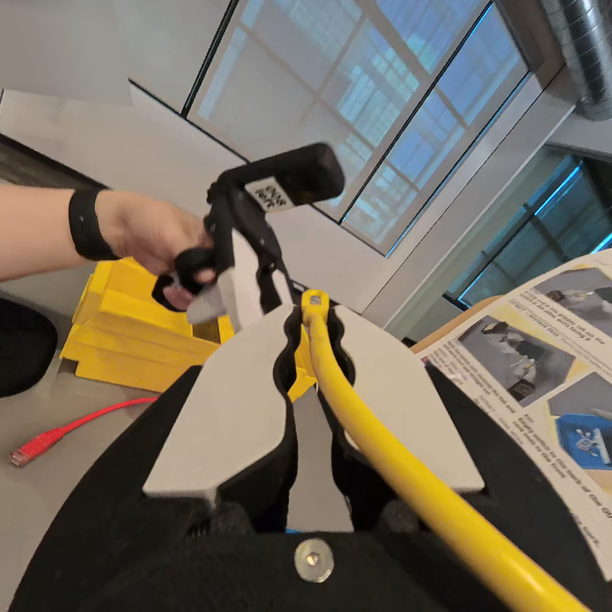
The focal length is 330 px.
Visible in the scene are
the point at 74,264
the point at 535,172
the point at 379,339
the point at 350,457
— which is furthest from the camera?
the point at 535,172

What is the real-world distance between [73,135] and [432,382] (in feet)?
9.811

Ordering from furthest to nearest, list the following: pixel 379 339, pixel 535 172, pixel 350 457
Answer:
pixel 535 172 → pixel 379 339 → pixel 350 457

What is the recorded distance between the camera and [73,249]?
32.4 cm

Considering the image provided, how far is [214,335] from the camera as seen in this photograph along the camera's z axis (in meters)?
0.502

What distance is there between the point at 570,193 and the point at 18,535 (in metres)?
5.245

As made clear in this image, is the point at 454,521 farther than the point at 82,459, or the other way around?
the point at 82,459

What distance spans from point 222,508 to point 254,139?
3.008 meters

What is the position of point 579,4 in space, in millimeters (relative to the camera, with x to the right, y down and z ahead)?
(1699, -1842, 2124)

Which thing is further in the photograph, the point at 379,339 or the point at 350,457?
the point at 379,339

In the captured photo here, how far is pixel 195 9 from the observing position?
226.0 cm

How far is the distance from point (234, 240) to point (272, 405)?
0.184 metres

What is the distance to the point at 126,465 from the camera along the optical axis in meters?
0.068

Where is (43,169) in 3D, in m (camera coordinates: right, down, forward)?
(-1.709, -0.877, 2.340)

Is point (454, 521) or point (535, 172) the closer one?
point (454, 521)

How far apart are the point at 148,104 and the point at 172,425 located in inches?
113.32

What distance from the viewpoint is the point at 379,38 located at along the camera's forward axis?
2627mm

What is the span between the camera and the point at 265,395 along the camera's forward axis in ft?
0.277

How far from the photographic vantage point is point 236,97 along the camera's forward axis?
8.409 feet

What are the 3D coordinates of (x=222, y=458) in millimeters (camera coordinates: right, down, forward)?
(-17, 32, 68)

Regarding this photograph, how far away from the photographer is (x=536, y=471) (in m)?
0.063

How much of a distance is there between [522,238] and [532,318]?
4.568 meters

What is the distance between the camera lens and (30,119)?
227.4cm
